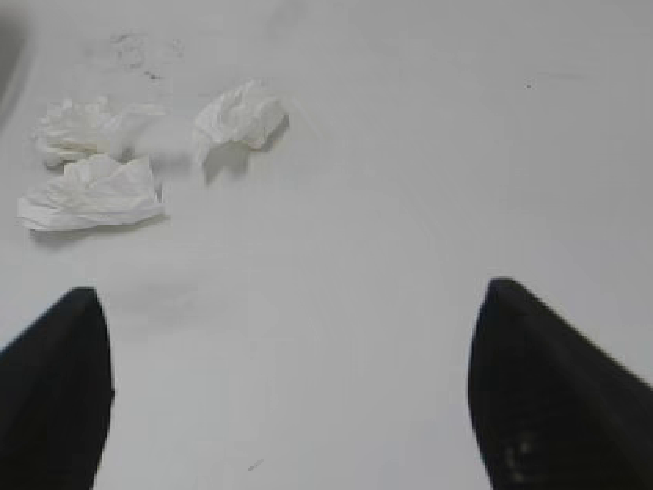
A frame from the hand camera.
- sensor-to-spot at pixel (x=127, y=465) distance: 30.7cm.
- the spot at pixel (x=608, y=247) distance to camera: 36.2cm.
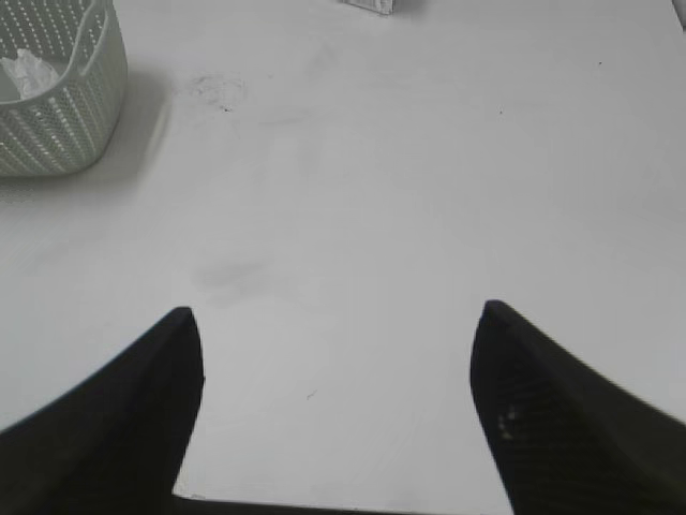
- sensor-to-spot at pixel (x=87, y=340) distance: 31.8cm.
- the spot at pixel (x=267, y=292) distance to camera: 33.2cm.
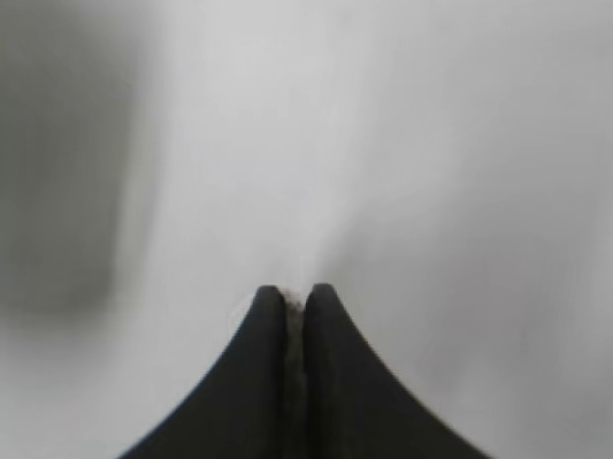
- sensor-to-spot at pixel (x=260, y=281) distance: 20.1cm.
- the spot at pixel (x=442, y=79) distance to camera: 17.3cm.
